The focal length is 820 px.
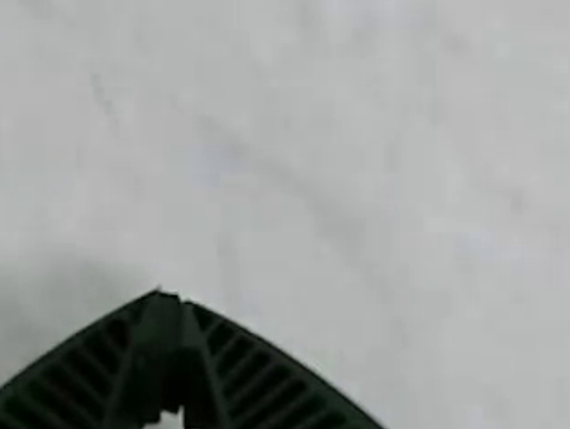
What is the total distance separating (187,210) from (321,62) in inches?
1.36

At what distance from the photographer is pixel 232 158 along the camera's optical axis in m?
0.140

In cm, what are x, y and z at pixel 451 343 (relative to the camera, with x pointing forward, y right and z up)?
(13.4, 2.7, -2.1)

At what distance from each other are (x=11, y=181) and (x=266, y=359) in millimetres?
61

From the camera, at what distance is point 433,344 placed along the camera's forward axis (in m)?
0.134

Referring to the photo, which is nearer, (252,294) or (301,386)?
(301,386)

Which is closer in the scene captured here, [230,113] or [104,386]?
[104,386]

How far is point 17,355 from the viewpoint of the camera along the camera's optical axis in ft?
0.449

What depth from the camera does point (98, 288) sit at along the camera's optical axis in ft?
0.452

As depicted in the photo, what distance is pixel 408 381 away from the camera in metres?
0.134

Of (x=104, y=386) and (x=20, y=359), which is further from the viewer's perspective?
(x=20, y=359)

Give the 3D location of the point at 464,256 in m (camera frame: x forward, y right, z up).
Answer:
(0.136, 0.029, -0.007)

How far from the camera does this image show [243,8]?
143mm

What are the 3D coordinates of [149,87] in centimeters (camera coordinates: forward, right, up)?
(14.2, -2.4, 2.2)

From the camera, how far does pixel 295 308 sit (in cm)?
13.6

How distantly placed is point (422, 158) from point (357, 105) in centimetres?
1.4

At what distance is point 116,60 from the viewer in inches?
5.64

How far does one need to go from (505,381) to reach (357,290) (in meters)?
0.027

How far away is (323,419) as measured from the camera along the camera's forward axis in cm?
9.7

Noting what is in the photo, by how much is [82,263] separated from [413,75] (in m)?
0.065
